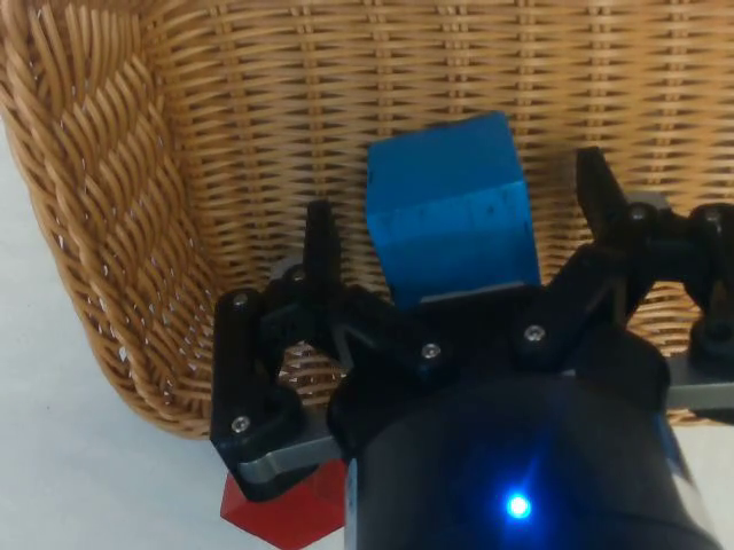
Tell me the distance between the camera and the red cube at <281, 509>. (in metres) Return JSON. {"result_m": 0.341}
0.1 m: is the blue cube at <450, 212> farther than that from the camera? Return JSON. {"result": true}
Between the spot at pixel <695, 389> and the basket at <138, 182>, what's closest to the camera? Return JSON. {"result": "spot at pixel <695, 389>"}
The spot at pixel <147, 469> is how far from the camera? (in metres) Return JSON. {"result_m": 0.403}
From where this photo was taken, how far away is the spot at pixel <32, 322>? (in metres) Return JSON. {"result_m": 0.333}
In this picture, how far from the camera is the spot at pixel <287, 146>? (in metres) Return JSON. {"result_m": 0.257}
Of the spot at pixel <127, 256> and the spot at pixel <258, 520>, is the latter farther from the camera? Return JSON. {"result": true}
